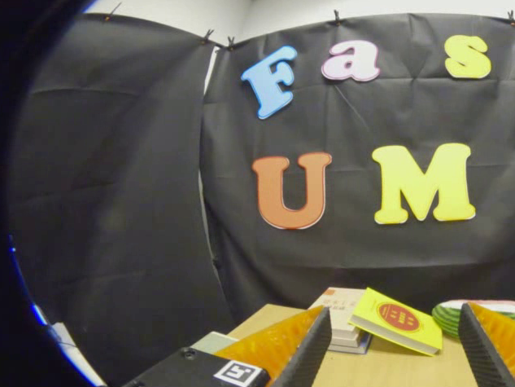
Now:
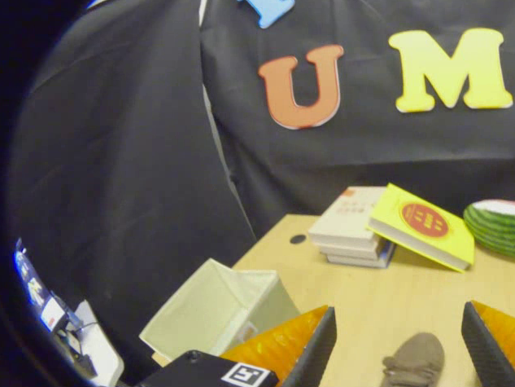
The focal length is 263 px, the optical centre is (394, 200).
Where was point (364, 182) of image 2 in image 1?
[343, 284]
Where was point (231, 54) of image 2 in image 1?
[229, 138]
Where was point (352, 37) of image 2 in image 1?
[340, 146]
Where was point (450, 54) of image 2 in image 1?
[423, 170]
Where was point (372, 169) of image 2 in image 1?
[350, 272]
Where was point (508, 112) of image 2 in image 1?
[471, 222]
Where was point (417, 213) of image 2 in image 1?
[392, 312]
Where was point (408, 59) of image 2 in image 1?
[387, 174]
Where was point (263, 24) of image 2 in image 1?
[261, 115]
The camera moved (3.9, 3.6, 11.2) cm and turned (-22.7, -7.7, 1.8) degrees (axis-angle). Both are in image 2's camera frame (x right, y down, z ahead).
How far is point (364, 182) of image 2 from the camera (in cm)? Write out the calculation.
Same point in image 1: (343, 284)
Lens distortion: too large to triangulate
Depth ≈ 83.5 cm
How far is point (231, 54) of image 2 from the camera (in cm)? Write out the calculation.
Same point in image 1: (229, 138)
Lens distortion: too large to triangulate
Depth ≈ 67.4 cm
